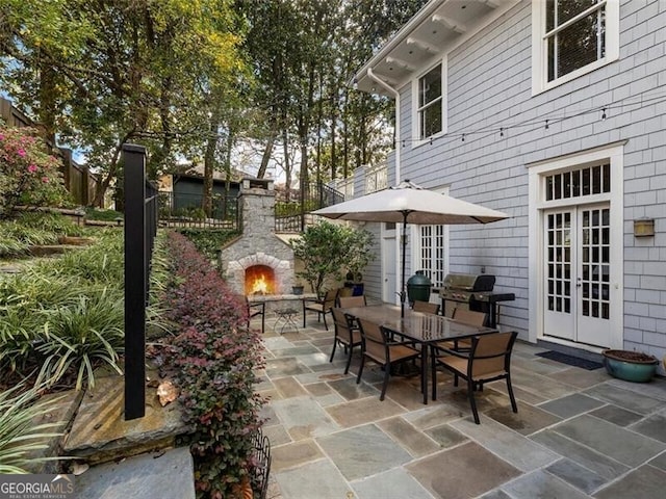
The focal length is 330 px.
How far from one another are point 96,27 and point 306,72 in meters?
8.15

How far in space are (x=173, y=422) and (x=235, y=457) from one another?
32 cm

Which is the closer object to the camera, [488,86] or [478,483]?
[478,483]

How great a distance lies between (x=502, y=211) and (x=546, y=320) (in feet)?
6.41

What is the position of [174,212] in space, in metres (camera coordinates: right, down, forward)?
(-4.73, -1.10, 9.85)

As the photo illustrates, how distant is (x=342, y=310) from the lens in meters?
4.62

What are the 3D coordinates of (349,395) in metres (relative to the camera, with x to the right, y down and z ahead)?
(0.17, 1.55, 3.50)

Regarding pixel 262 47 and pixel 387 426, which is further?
pixel 262 47

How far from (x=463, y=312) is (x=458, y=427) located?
5.45 ft

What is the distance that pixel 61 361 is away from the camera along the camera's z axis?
156cm

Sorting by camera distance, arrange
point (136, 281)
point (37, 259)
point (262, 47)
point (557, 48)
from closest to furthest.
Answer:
point (136, 281), point (37, 259), point (557, 48), point (262, 47)

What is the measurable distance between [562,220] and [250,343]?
5209 mm

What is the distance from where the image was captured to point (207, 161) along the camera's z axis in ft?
35.7

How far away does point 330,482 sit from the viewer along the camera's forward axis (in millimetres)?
2168

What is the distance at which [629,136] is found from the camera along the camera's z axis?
13.7 feet

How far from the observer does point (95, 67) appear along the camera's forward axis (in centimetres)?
830

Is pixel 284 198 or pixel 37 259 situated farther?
pixel 284 198

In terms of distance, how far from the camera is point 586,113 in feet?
15.1

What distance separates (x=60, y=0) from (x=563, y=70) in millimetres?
8331

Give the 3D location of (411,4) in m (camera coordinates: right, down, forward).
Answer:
(2.79, -8.70, 11.73)

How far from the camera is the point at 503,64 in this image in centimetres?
582

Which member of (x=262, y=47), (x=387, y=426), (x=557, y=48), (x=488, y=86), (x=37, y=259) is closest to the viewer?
(x=387, y=426)

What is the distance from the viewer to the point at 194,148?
10.3m
